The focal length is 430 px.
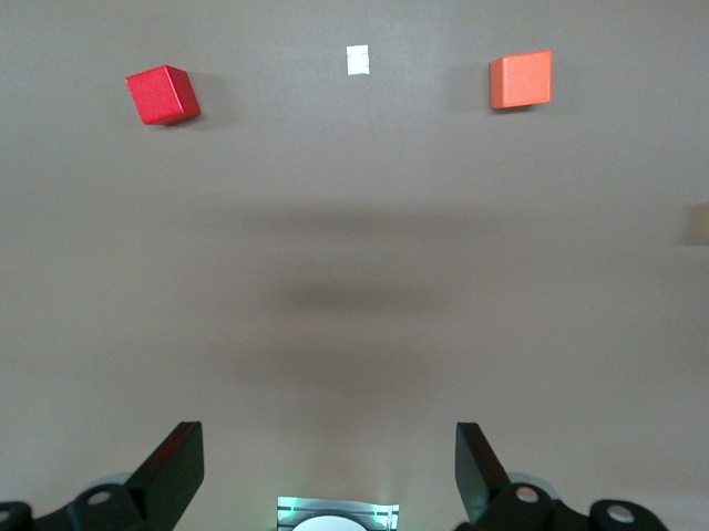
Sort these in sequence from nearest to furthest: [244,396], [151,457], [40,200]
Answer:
[151,457], [40,200], [244,396]

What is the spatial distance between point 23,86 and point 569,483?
92.6cm

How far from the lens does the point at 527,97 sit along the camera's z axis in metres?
0.439

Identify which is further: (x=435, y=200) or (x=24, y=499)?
(x=24, y=499)

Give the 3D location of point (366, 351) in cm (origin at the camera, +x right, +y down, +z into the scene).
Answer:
(1.1, 11.3, 59.9)

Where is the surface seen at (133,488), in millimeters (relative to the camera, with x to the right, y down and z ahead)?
(-59, 58, 113)

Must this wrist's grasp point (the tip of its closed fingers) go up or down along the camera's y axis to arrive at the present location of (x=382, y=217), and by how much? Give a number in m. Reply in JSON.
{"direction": "up", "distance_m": 0.128}

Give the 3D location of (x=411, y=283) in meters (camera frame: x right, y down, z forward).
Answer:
(0.070, 0.018, 0.563)

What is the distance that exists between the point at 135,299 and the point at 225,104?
0.288 meters

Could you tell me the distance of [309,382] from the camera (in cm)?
61.9

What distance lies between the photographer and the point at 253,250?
55.1 centimetres

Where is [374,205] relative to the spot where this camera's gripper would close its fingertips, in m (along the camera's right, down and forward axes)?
(0.031, -0.142, 0.363)

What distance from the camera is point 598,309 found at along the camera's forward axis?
22.45 inches

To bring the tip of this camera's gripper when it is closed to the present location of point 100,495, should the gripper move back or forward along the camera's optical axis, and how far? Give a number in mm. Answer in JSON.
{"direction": "back", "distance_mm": 61}

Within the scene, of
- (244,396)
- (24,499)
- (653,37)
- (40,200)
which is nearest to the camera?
(653,37)

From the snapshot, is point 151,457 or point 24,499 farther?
point 24,499

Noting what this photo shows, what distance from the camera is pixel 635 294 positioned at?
562mm

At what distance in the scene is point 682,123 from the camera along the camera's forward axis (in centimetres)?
48.7

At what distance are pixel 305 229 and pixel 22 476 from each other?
2.093 feet

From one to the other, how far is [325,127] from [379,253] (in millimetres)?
167

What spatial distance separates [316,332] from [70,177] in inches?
14.31

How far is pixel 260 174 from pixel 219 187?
0.178 ft

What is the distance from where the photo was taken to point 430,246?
544 mm

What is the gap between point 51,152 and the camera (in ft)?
1.682

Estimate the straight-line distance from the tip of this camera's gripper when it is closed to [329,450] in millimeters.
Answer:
544

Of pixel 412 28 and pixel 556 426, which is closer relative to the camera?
pixel 412 28

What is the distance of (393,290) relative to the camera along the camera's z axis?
56.6cm
